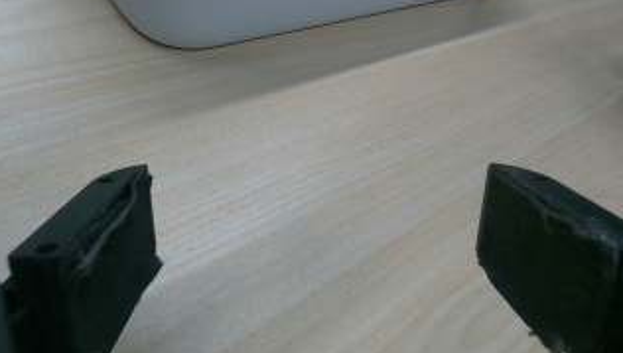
Comparing the spot at pixel (480, 172) and the spot at pixel (493, 245), the smaller distance from the camera belongs to the spot at pixel (493, 245).
The spot at pixel (280, 87) appears at a camera distance of 19.8 cm.
A string stretched from the spot at pixel (290, 257) to the spot at pixel (255, 202) would measure 2.4 cm.
